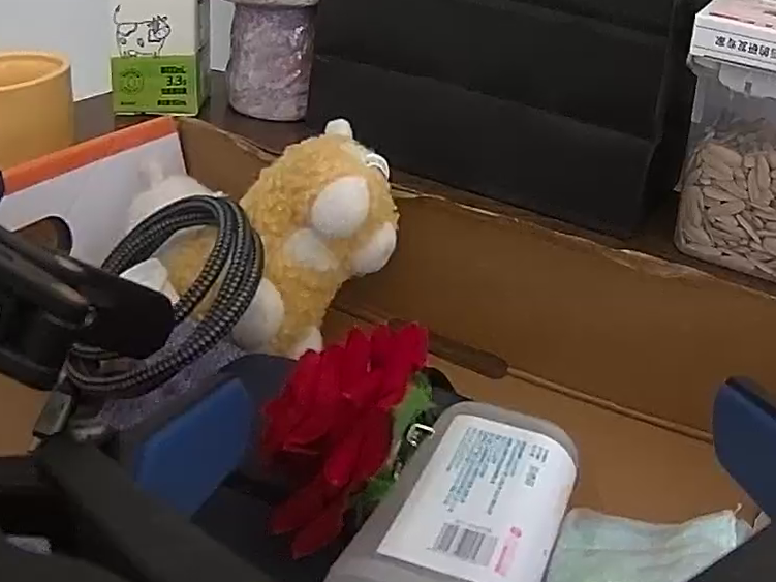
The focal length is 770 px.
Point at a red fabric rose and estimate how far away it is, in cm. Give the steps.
Position in the image: (329, 429)
Edges: (282, 391), (387, 461)
Span in the image = sqrt((387 - 282)**2 + (461 - 391)**2) = 126 px
Actual span ~ 2.9 cm
Depth = focal length * actual span / span in the image = 770 * 2.9 / 126 = 17.7 cm
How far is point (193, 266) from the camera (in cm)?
27.4
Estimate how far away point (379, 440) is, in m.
0.165
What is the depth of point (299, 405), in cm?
16.6
